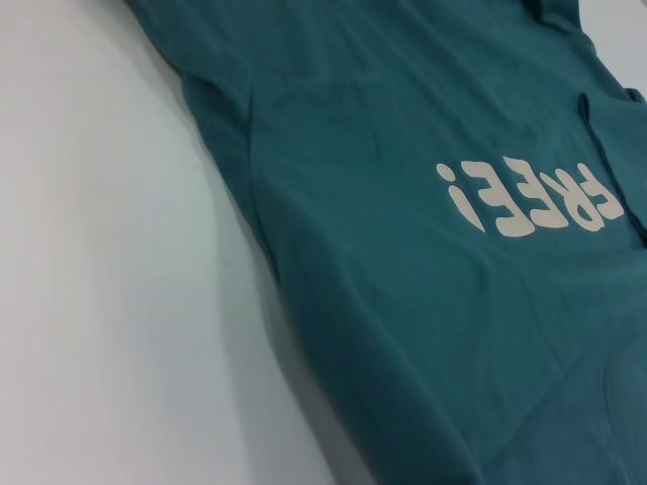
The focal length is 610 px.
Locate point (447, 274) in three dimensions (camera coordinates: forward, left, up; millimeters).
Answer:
(284, -60, -13)

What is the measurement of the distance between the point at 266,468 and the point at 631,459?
0.584ft

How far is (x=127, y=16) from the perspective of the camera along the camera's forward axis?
29.4 cm

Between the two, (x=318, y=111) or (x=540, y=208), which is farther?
(x=540, y=208)

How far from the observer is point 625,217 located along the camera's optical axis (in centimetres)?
42.7

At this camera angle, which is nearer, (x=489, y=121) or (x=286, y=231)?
(x=286, y=231)

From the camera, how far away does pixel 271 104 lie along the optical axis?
0.986 ft

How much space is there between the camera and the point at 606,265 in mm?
366

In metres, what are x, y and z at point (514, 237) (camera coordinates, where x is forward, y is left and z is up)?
(0.340, -0.108, 0.005)

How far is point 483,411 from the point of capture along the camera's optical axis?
247 millimetres

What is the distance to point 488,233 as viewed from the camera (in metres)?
0.330

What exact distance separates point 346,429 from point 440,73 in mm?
277

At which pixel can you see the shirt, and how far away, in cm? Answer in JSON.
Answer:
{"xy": [425, 304], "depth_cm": 26.3}

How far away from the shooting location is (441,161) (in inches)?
13.81

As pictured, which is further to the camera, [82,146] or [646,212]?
[646,212]

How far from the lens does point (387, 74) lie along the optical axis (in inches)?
14.96

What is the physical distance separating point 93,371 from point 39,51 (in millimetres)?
142

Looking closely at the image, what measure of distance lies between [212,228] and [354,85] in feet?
0.502
